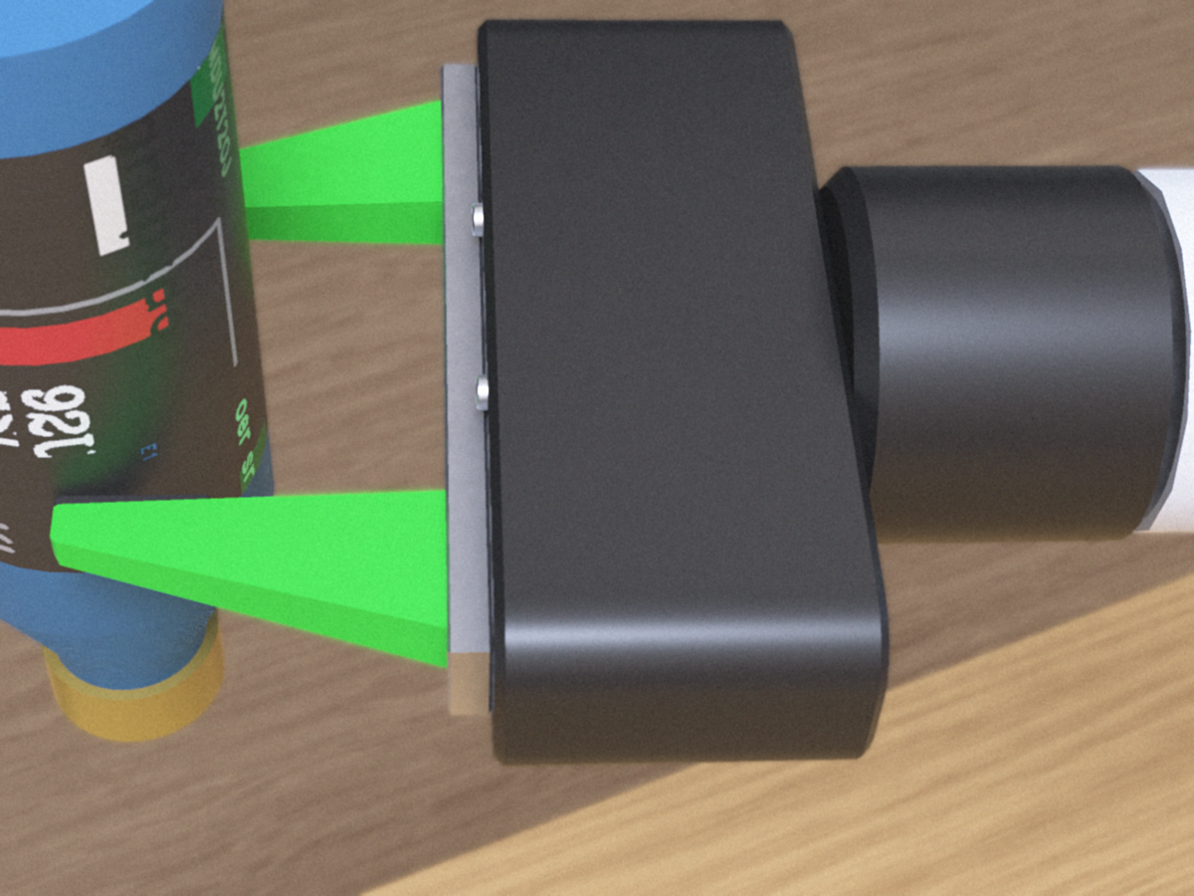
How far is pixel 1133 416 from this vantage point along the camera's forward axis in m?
0.308

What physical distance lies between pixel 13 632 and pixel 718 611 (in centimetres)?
140.6

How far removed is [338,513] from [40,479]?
0.041 metres

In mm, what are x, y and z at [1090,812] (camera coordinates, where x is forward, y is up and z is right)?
(674, -111, 150)

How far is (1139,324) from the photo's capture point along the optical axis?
30.7cm

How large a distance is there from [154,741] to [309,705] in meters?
0.111

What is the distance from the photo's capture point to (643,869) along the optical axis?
653mm

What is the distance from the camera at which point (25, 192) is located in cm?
26.2

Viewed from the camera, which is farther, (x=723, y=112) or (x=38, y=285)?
(x=723, y=112)

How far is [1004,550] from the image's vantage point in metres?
1.711

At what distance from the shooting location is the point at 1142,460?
0.312 m

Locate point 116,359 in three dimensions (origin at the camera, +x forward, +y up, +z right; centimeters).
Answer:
(28.8, 1.1, -6.3)

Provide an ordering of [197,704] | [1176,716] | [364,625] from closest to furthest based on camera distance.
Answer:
[364,625] < [197,704] < [1176,716]

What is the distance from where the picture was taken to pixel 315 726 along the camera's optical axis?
5.139 feet

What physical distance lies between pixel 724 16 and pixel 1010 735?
62.08 inches

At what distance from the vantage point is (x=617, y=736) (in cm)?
28.9

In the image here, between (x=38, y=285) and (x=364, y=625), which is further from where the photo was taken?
(x=364, y=625)

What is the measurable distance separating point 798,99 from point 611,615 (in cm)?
10.3

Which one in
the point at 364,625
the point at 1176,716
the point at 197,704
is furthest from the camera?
the point at 1176,716

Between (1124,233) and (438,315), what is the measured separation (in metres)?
1.571

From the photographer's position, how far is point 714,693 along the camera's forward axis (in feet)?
0.929

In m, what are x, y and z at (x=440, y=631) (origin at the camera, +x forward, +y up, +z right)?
(0.293, -0.024, -0.021)

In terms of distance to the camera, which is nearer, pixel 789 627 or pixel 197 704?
pixel 789 627
